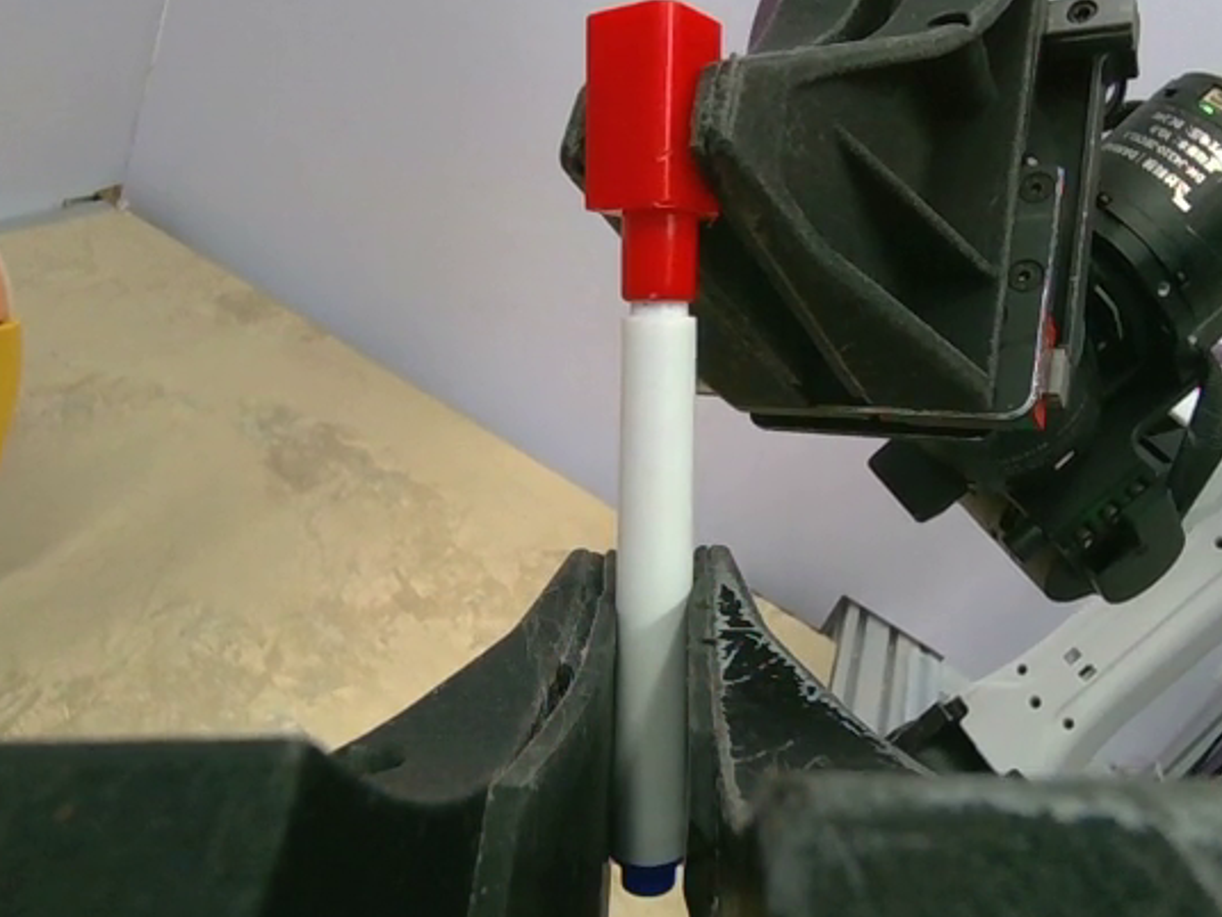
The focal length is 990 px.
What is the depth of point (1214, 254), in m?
0.245
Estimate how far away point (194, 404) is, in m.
0.668
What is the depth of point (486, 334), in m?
0.821
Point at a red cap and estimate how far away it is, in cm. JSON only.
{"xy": [650, 39], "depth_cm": 11.1}
